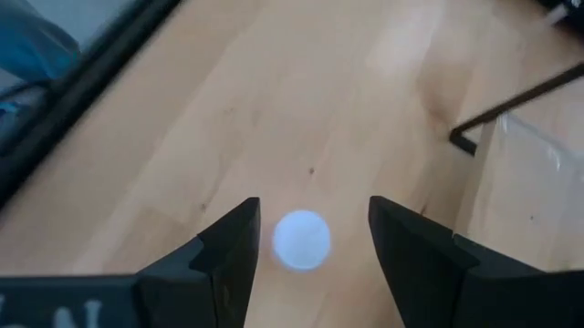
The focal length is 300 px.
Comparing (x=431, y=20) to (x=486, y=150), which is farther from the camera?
(x=431, y=20)

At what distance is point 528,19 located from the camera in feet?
1.00

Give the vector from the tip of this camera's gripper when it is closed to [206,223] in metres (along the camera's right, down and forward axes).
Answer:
(-0.063, 0.019, 0.077)

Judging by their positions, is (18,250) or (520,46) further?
(520,46)

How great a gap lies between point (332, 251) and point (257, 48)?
0.525 feet

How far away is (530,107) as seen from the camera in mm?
273

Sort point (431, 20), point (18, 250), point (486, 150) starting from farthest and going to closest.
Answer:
1. point (431, 20)
2. point (486, 150)
3. point (18, 250)

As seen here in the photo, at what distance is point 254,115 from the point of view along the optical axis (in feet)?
0.70

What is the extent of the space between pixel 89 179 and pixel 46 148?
3.3 centimetres

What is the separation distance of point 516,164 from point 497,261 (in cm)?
17.1

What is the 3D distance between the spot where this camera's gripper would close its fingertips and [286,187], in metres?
0.10

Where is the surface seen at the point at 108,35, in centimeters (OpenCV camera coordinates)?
(-12.7, -9.0, 20.4)

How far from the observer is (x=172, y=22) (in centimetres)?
22.1

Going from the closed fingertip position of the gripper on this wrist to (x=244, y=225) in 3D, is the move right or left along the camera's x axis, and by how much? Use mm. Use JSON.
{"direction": "left", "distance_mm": 24}

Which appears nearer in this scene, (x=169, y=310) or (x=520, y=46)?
(x=169, y=310)

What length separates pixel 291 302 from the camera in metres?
0.18

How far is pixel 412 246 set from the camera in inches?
3.04

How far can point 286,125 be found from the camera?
216 mm

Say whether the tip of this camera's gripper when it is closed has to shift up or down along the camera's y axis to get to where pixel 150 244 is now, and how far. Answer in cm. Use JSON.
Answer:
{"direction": "down", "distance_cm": 3.0}

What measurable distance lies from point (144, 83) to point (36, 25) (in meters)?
0.07

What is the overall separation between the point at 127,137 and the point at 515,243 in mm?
252

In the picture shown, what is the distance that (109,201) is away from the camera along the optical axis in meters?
0.18

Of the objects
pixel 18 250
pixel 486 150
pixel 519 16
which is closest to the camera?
pixel 18 250

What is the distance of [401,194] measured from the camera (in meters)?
0.22

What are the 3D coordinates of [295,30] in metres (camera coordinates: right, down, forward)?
(0.004, -0.108, 0.240)

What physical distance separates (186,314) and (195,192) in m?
0.15

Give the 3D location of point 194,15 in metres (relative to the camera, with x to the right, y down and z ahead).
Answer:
(-0.074, -0.114, 0.226)
